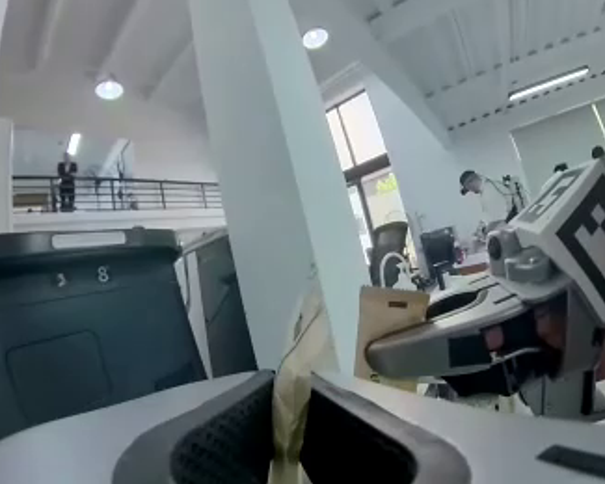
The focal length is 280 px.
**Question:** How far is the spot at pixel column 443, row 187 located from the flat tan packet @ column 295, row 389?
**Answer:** 5.554 m

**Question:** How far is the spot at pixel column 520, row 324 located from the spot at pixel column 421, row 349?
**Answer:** 0.062 m

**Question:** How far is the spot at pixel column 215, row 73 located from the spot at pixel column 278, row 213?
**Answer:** 0.446 m

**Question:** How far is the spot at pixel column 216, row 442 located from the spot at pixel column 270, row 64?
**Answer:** 0.674 m

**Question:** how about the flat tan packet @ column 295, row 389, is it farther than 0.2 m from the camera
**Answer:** no

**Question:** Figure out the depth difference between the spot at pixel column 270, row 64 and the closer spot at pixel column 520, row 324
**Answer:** 0.417 m

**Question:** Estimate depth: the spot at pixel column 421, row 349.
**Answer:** 0.165 m

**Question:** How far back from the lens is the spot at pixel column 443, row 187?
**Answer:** 4.876 m

